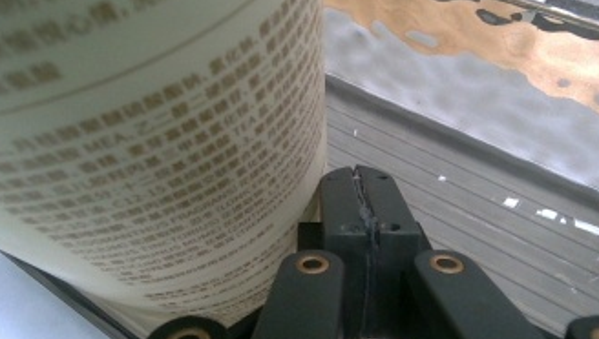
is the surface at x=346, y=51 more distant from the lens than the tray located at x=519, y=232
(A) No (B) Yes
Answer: B
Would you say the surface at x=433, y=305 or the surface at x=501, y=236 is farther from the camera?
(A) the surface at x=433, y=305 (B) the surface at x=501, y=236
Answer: B
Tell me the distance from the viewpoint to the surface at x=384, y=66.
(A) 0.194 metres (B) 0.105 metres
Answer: A
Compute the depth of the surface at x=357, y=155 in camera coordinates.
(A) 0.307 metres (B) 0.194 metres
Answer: B
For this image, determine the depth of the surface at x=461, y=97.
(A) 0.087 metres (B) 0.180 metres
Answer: B
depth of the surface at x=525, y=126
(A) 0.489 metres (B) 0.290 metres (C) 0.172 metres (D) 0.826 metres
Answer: C
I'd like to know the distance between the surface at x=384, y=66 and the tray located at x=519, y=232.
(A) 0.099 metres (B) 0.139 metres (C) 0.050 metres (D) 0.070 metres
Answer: A
